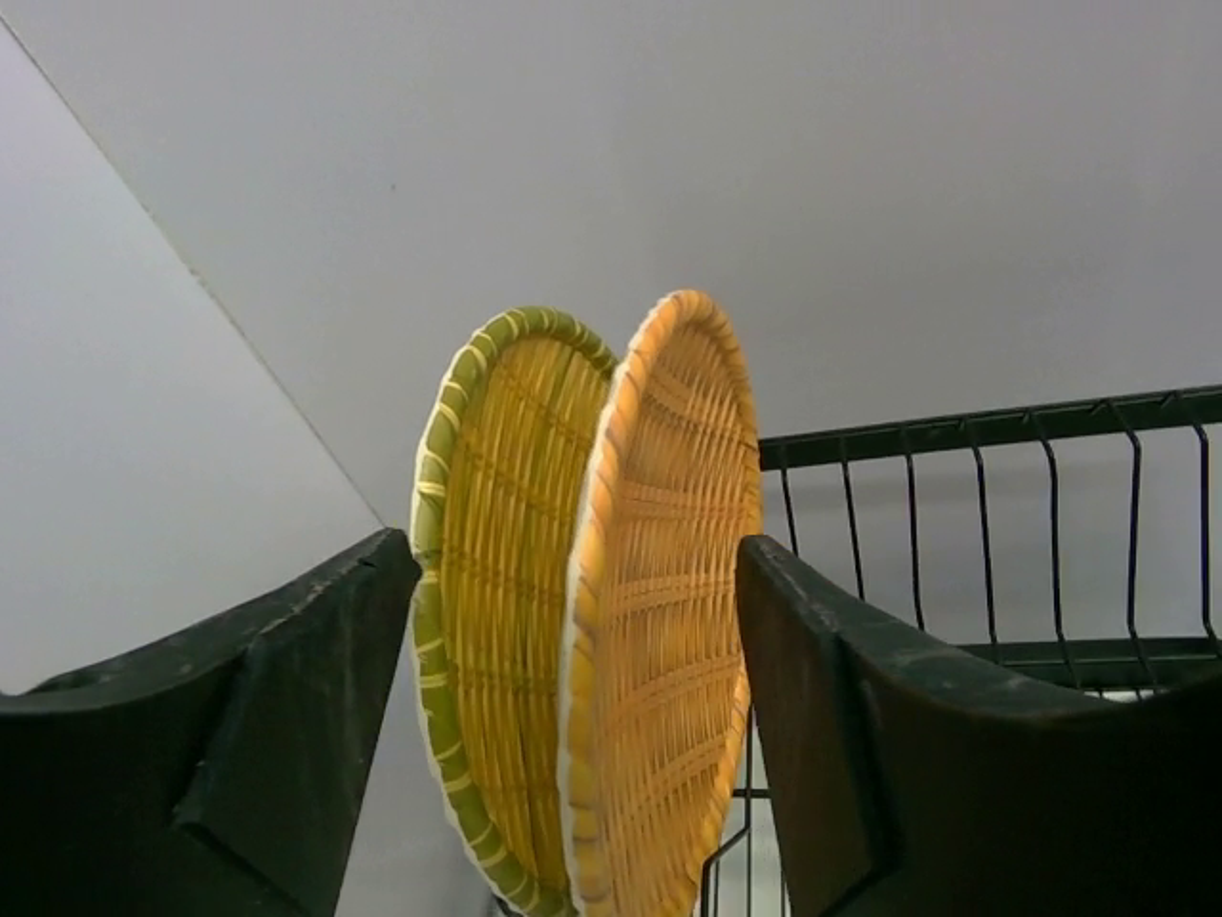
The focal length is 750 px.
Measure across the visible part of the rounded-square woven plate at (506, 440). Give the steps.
True size: about 13.8 cm
Opposite edges: (479, 870), (522, 310)
Size in pixels = sqrt((522 - 479)^2 + (870 - 310)^2) = 562 px
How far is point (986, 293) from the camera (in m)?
0.298
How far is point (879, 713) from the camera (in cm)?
7.0
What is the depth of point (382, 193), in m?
0.299
